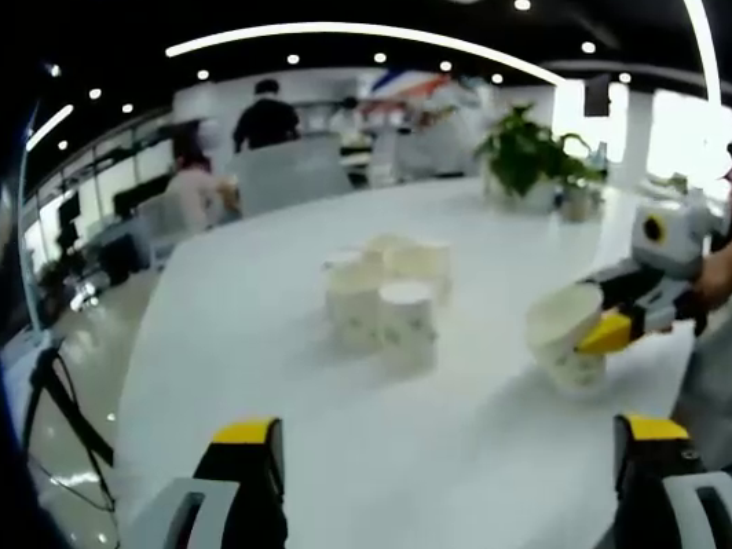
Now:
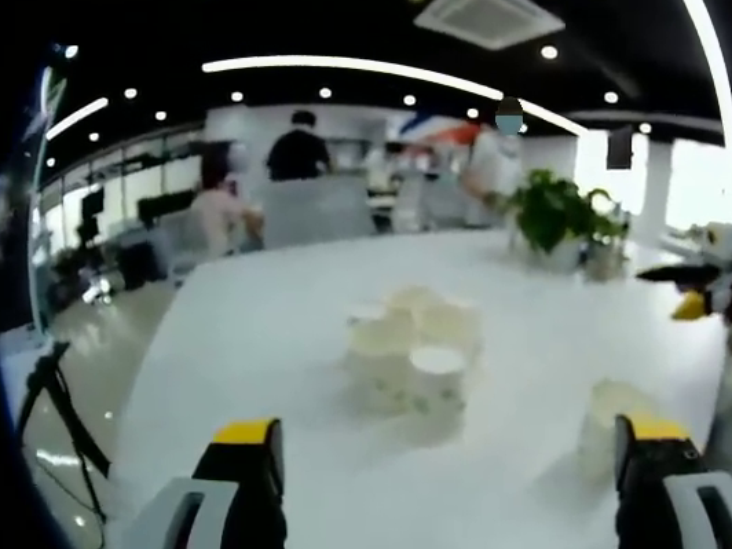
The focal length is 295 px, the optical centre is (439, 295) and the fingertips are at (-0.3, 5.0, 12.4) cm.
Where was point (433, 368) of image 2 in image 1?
[400, 299]
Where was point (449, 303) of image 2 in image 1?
[420, 244]
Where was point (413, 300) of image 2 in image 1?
[385, 244]
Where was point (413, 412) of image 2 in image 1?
[387, 345]
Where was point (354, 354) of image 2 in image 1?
[330, 297]
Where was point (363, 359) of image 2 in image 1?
[337, 299]
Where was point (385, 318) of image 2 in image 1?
[358, 262]
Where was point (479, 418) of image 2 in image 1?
[453, 349]
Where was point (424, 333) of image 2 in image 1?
[393, 271]
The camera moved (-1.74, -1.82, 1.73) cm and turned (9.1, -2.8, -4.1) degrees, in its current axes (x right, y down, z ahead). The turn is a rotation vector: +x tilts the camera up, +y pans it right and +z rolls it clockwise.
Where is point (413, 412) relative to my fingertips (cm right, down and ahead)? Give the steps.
In image 1: (387, 345)
Lens distortion: too large to triangulate
Depth: about 26.0 cm
Right of the camera: about -2.5 cm
Down from the camera: about 10.9 cm
From the fingertips = (right, down, depth) - fingertips = (-2.5, 10.9, 26.0) - (-0.3, 5.0, 12.4) = (-2.2, 5.9, 13.6) cm
Would the fingertips close on that exact spot? no
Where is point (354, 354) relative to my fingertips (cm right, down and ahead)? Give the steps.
In image 1: (330, 297)
Lens distortion: too large to triangulate
Depth: about 26.9 cm
Right of the camera: about -8.2 cm
Down from the camera: about 5.6 cm
From the fingertips = (right, down, depth) - fingertips = (-8.2, 5.6, 26.9) - (-0.3, 5.0, 12.4) = (-7.9, 0.6, 14.5) cm
Would the fingertips close on that exact spot? no
